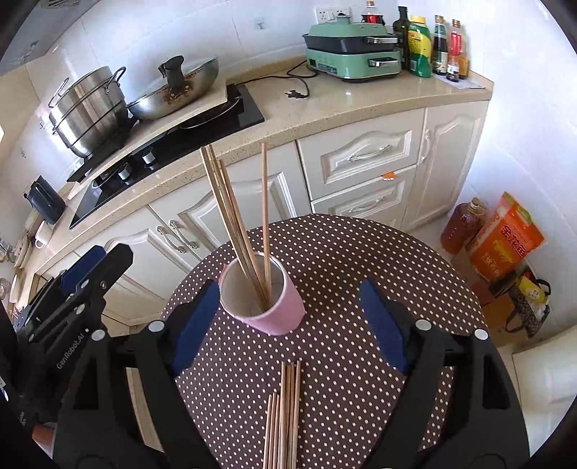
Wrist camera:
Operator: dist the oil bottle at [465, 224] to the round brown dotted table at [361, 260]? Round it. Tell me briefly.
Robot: Roughly 82 cm in a straight line.
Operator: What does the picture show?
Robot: A robot gripper is over a round, dark dotted table in a kitchen, with a pink cup holding long sticks and more sticks lying beside it.
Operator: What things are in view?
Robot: In view are a pink cup, long thin sticks, a round dotted table, a stove with a pot and a pan, a green appliance, bottles, white cabinets and an orange bag.
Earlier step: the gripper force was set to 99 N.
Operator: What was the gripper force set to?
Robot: The gripper force was set to 99 N.
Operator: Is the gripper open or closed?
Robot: The gripper is open.
